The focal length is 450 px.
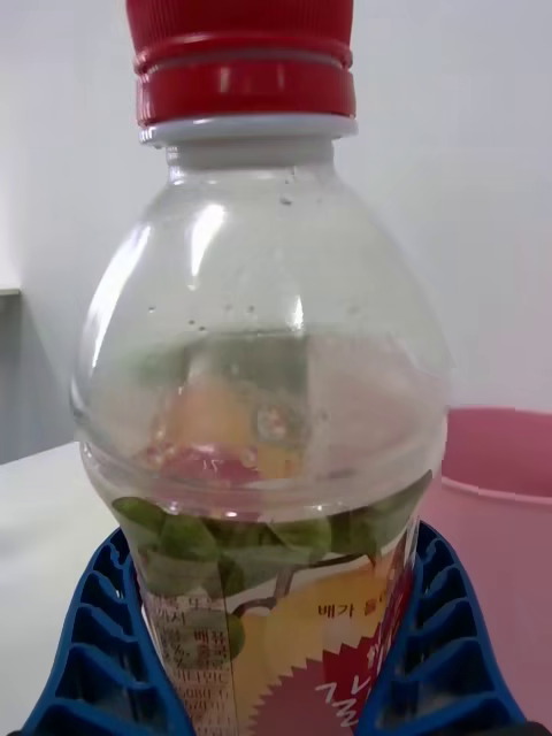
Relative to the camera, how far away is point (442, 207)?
1.577ft

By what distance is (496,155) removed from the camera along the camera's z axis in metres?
0.443

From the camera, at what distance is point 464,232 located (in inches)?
18.37

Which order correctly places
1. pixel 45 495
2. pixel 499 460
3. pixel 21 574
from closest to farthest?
pixel 499 460, pixel 21 574, pixel 45 495

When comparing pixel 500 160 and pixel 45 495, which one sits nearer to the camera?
pixel 500 160

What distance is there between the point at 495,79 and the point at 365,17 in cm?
16.6

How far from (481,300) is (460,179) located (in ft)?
0.420

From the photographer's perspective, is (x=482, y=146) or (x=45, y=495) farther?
(x=45, y=495)

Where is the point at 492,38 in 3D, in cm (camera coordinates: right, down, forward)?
(21.0, -31.6, 42.3)

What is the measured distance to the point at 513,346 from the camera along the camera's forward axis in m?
0.460

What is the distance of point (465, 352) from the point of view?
49.3 cm

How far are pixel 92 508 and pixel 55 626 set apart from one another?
0.254m

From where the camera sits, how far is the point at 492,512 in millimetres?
277

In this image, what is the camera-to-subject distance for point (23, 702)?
40.0 centimetres

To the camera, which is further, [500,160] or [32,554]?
[32,554]

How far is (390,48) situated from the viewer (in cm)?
48.0

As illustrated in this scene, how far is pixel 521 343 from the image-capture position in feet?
1.493

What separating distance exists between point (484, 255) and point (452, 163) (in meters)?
0.105

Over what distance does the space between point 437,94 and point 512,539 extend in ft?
1.427

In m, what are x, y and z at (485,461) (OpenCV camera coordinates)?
(0.190, 0.080, 0.399)

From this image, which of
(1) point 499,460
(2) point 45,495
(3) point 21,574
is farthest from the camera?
(2) point 45,495

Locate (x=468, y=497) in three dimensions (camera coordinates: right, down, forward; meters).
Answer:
(0.124, 0.079, 0.283)

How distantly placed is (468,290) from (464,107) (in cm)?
18.4
